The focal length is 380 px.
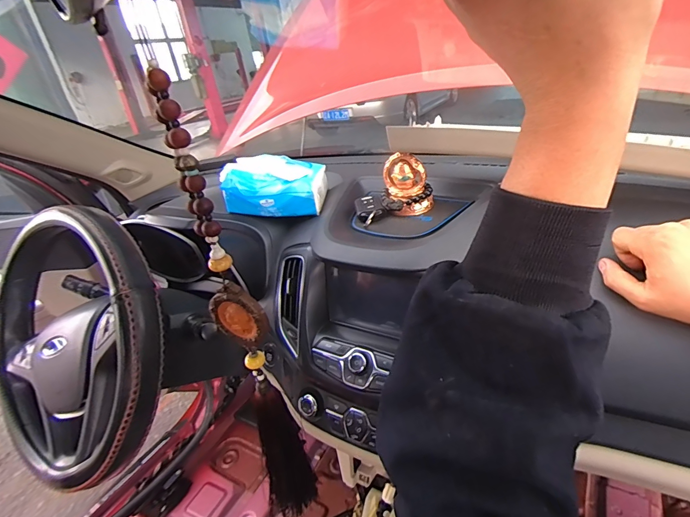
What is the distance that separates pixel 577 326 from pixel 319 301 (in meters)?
0.411

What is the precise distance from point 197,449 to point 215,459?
0.071 meters

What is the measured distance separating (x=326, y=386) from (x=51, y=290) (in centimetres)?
98.3

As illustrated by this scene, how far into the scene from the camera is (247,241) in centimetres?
63.6

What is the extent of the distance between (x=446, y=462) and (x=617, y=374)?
0.976 feet

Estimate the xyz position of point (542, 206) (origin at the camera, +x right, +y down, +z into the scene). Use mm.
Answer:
(94, -25, 171)

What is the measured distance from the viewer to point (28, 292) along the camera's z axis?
2.143 feet

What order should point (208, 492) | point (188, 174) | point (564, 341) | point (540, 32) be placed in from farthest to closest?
point (208, 492) → point (188, 174) → point (564, 341) → point (540, 32)

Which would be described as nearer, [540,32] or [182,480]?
[540,32]

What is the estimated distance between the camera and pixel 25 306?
62.6cm

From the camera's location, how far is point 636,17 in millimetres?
136

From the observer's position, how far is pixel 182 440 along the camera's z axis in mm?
1249

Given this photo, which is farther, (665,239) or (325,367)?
(325,367)

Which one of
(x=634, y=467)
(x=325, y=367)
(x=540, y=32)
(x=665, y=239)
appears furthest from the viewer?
(x=325, y=367)

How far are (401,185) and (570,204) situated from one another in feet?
1.336

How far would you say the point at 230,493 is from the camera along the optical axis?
3.764 ft

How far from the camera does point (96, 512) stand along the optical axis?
43.13 inches

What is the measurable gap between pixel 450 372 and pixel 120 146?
0.935 metres

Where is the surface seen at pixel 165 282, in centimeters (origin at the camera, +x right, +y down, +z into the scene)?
(-35.6, 4.5, 79.6)

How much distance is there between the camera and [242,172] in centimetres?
62.4

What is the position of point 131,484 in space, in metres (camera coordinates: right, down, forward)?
(-0.584, 0.622, 1.137)

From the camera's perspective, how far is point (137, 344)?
458mm

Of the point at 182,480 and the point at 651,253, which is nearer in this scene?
the point at 651,253
